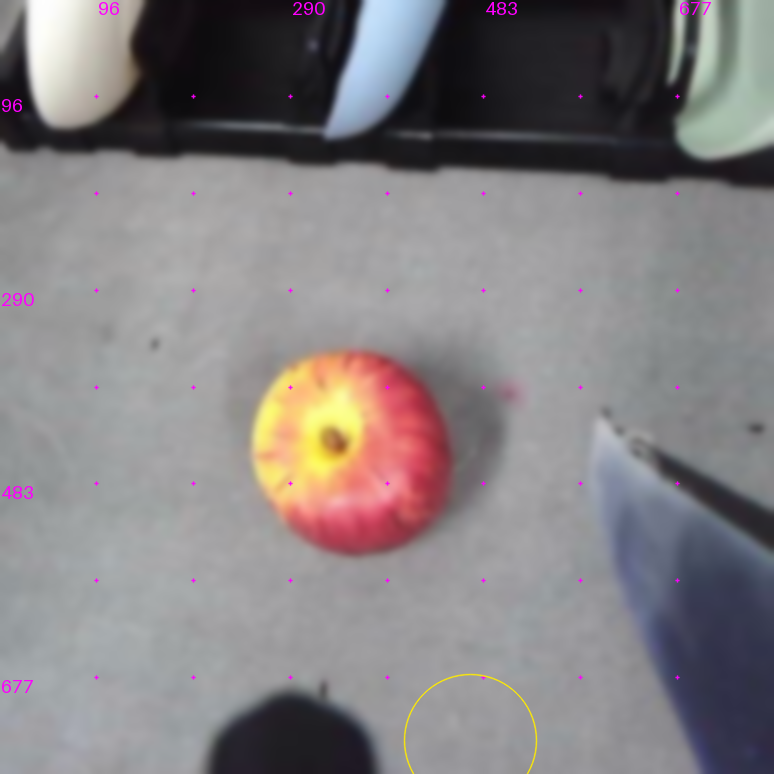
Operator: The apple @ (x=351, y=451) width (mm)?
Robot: 70 mm.
